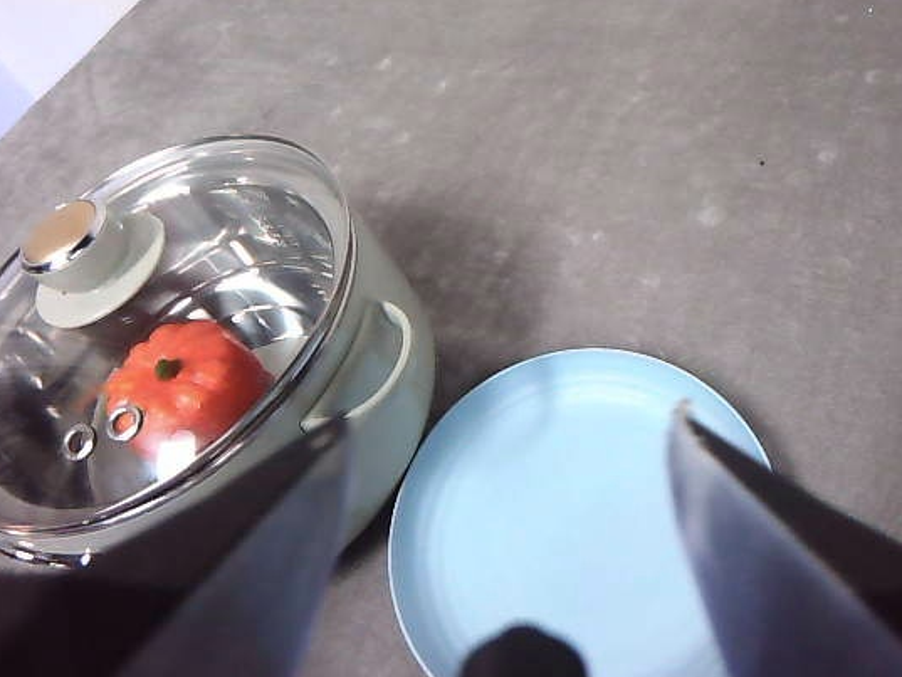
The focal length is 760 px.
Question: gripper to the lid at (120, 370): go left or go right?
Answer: Left!

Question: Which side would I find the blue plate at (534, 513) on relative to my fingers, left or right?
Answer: Right, that's it.

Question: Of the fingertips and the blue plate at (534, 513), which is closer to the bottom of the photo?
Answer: The blue plate at (534, 513) is closer to the bottom edge than the fingertips.

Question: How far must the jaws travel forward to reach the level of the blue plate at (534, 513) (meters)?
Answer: 0.222m forward.

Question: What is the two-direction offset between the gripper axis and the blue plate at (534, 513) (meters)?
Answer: Go 0.013m right and 0.191m down.

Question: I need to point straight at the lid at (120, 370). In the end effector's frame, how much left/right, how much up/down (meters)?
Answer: Move the gripper 0.215m left and 0.123m down.

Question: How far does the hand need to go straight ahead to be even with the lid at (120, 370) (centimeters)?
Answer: 25.9cm or so.

